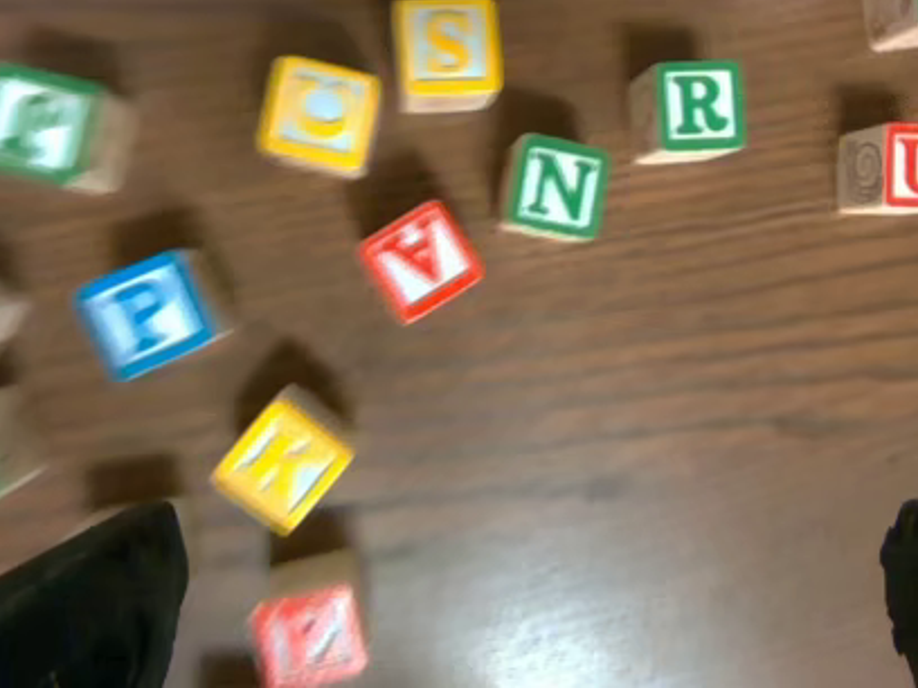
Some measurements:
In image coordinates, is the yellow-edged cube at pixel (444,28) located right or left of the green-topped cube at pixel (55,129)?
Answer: Right.
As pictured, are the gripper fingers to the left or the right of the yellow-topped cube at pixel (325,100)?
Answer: Right.
